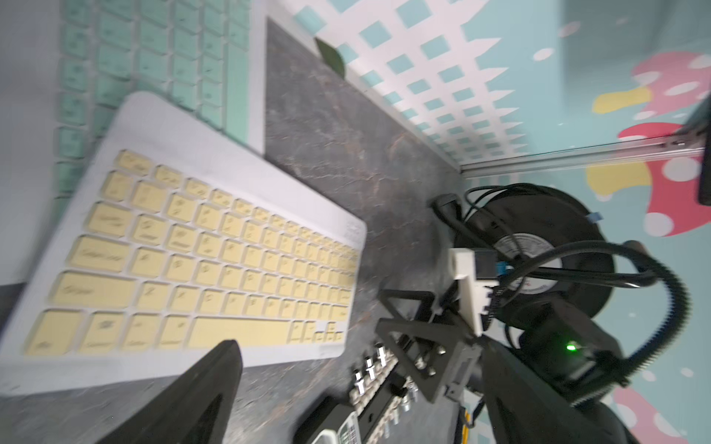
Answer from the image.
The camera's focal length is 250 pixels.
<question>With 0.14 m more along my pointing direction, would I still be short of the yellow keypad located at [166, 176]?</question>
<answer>no</answer>
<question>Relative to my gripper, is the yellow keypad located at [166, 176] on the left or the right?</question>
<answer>left</answer>
